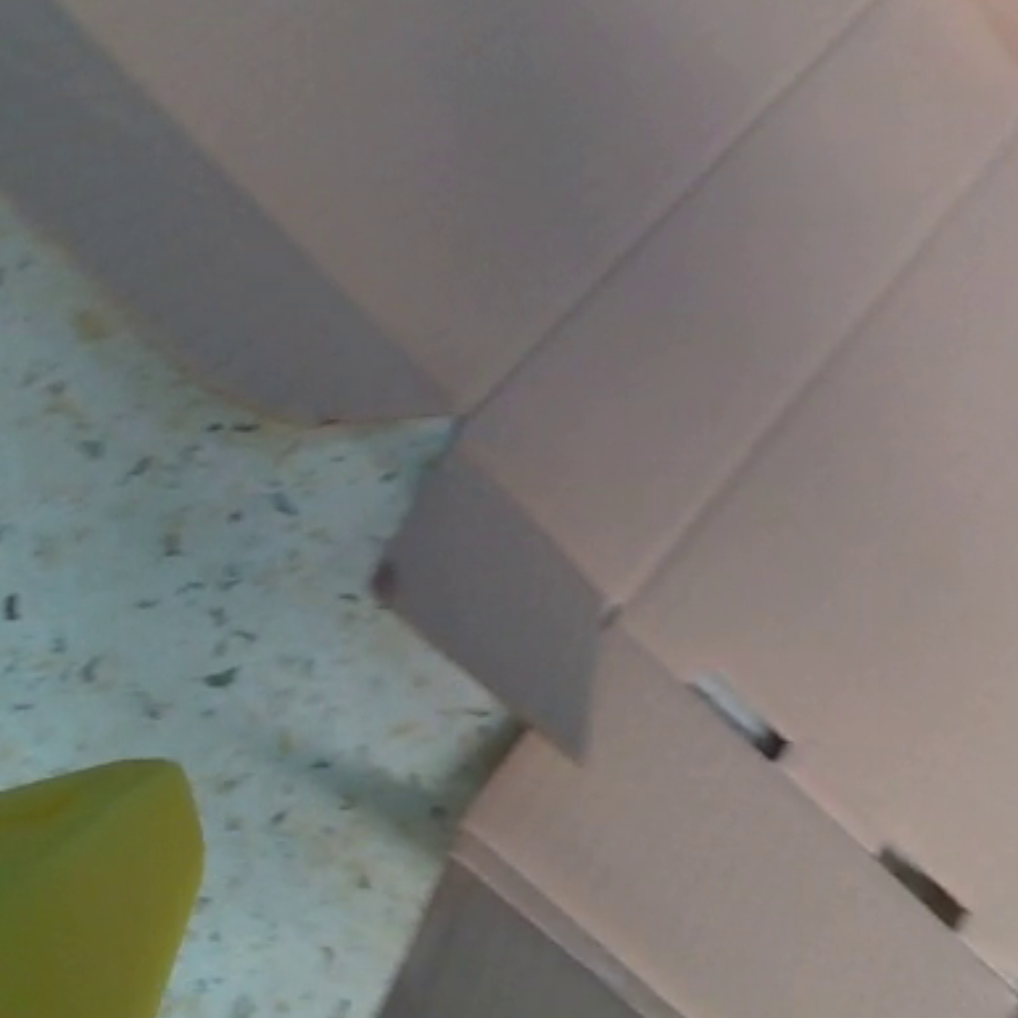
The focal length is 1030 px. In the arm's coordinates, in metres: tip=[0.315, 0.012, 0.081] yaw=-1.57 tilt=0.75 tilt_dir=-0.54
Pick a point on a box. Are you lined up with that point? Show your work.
Box: pixel (884, 301)
Spot straight below the gripper: (439, 724)
Error right in the picture ≈ 0.085 m
Error up in the picture ≈ 0.076 m
Picture right, in the arm's axes = (cos(yaw), sin(yaw)) = (cos(-1.57), sin(-1.57)) = (0.001, -1.000)
Picture up, in the arm's axes = (-sin(yaw), cos(yaw)) = (1.000, 0.001)
Move = error right · picture right + error up · picture up = 0.085 · (0.001, -1.000) + 0.076 · (1.000, 0.001) = (0.076, -0.085) m
Goal = tip + move = (0.315, 0.012) + (0.076, -0.085) = (0.391, -0.073) m
Distance to move = √(0.076² + (-0.085)²) = 0.114 m
Lined up (within 0.02 m)? 0.114 ≥ 0.02, so no
